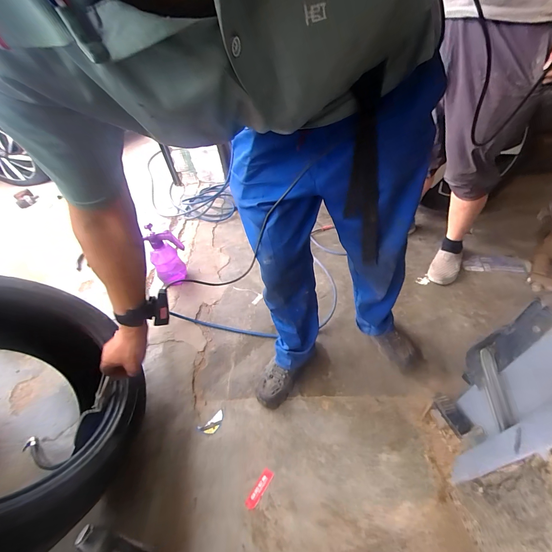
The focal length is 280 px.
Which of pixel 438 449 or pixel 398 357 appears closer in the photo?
pixel 438 449

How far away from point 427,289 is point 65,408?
136.4 centimetres

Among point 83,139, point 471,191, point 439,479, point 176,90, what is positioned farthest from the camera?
point 471,191

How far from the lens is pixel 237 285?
4.012ft

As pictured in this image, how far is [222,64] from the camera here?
0.207 metres

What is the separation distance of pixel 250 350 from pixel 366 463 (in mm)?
491

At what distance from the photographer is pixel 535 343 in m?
0.493

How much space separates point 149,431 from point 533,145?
2116mm

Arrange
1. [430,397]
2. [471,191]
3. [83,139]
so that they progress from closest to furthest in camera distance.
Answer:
[83,139] < [430,397] < [471,191]

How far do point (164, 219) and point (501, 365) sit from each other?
1580 mm

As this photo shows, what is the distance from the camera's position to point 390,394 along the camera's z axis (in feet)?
2.792

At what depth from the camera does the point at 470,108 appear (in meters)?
0.776

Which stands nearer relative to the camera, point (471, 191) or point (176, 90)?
point (176, 90)

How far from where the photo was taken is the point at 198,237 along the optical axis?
1473 mm

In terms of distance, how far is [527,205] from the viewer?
1422 millimetres

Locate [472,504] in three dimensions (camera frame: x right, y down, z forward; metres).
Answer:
(0.404, 0.469, 0.570)

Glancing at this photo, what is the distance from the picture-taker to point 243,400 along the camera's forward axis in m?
0.879

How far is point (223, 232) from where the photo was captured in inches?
59.15

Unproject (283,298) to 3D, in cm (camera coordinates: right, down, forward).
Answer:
(1.9, 5.6, 68.6)

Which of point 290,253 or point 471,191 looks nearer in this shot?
point 290,253

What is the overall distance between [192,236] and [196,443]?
3.262ft

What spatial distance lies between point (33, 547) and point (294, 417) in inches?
23.47

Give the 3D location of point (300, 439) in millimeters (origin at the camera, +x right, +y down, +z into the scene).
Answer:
(71, 471, 802)
